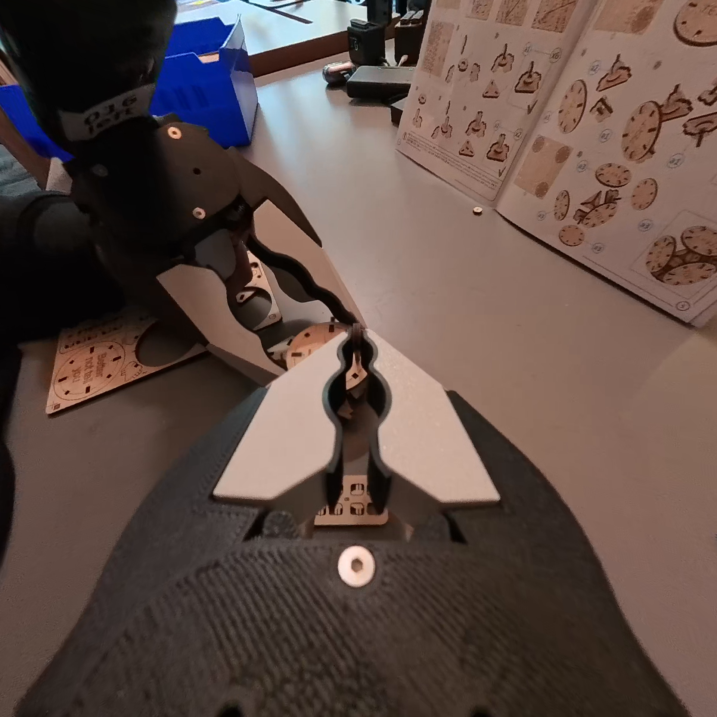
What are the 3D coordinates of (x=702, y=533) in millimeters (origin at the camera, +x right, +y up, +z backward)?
(164, -84, -144)

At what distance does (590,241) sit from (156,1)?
0.922 feet

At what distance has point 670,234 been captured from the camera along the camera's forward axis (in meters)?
0.20

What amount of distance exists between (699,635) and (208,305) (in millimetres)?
265

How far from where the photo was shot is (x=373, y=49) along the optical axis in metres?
0.56

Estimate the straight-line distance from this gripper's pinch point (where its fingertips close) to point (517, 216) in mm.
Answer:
224

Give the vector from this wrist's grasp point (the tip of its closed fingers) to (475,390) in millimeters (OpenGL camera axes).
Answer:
(77, -35, -44)

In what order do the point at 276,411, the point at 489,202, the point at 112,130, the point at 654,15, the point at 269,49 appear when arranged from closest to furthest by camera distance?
1. the point at 276,411
2. the point at 112,130
3. the point at 654,15
4. the point at 489,202
5. the point at 269,49

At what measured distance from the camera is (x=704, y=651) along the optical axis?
0.402ft

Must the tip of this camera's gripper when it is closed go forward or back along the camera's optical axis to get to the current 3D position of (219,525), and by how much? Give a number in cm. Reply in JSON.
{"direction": "back", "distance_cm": 9.4}

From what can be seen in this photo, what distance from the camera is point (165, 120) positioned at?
6.07 inches

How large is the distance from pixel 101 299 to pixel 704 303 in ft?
1.49

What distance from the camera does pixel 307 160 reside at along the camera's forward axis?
0.40 m

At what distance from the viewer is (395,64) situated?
0.58m

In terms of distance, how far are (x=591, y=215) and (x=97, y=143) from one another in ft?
1.02

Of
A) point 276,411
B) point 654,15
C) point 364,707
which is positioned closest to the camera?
point 364,707

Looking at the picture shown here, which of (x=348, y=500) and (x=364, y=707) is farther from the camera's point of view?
(x=348, y=500)

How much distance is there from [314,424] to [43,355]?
0.30 metres

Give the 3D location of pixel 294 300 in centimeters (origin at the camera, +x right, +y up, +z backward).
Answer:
(-5.0, 4.6, -23.6)

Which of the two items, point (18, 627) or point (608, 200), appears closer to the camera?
point (18, 627)

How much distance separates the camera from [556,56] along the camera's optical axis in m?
0.23

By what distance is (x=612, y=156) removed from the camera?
21.1cm

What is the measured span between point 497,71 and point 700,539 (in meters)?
0.36

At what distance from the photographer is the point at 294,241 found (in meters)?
0.18

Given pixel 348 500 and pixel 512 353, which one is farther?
pixel 512 353

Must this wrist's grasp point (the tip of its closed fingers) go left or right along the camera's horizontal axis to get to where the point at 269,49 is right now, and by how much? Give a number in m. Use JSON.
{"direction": "left", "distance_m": 0.184}

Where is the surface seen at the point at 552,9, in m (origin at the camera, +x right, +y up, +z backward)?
(0.141, 0.254, -0.219)
